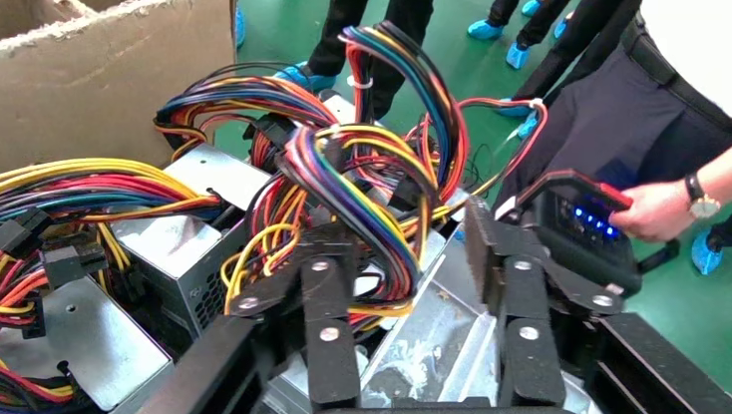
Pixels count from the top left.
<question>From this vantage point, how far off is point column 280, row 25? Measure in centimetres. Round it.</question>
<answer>Estimated at 193 centimetres.</answer>
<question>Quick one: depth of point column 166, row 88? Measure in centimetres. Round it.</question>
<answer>Somewhere near 33 centimetres.</answer>
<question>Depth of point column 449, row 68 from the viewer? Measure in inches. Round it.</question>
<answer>Roughly 81 inches.</answer>
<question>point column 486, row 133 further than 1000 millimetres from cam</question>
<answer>yes</answer>
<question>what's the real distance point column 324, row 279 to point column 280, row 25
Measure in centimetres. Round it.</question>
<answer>Close to 203 centimetres.</answer>
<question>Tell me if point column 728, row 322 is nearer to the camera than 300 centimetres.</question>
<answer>yes</answer>
